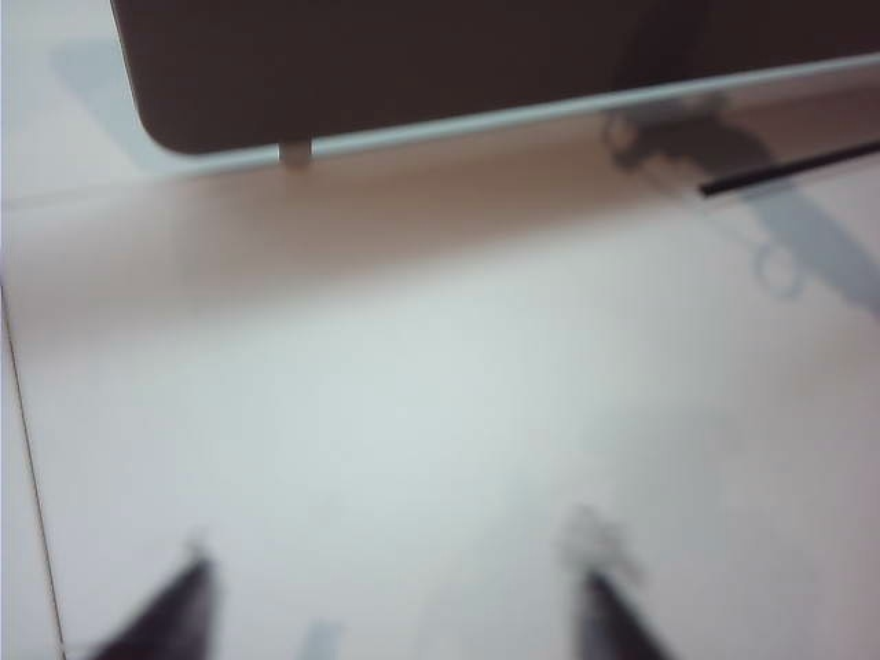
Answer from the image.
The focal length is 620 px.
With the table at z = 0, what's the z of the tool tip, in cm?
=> 21.4cm.
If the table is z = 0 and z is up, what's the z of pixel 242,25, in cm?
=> 11.5cm.
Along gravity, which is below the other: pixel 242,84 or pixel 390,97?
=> Pixel 390,97.
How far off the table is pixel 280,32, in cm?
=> 11.0cm.
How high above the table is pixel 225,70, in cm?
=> 8.8cm.
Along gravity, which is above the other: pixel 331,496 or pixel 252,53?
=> Pixel 252,53.
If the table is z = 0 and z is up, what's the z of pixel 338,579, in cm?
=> 0.0cm.
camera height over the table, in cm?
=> 31.2cm.
